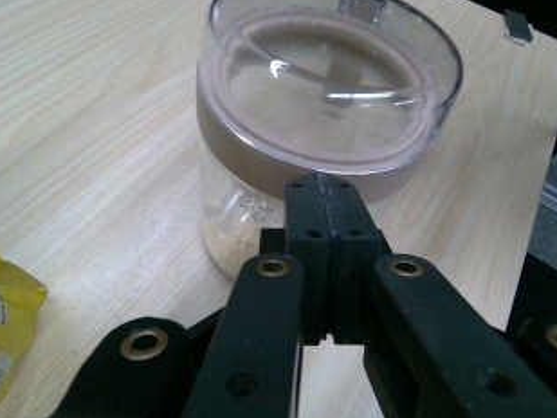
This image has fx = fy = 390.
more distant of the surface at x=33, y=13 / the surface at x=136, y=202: surface at x=33, y=13
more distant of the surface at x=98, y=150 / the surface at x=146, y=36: surface at x=146, y=36
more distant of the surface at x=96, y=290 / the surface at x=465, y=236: surface at x=465, y=236
